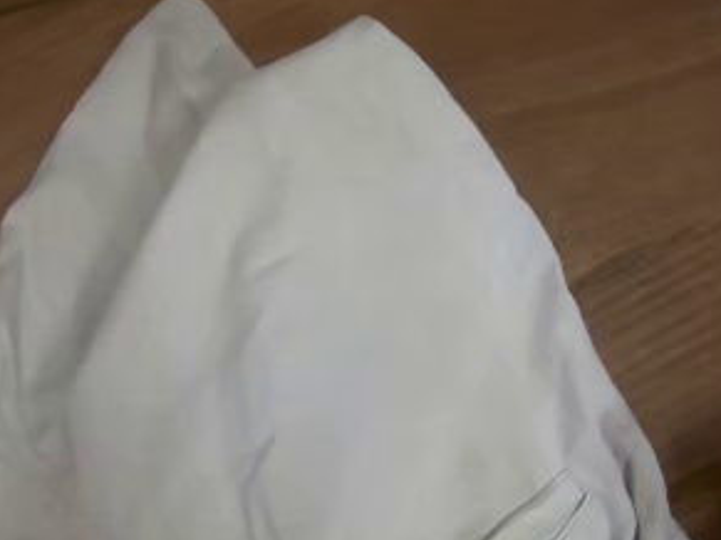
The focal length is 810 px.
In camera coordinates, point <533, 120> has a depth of 502 mm.
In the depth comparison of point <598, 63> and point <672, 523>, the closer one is point <672, 523>.
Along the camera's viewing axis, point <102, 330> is 409 mm out.
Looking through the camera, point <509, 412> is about 448 mm away.
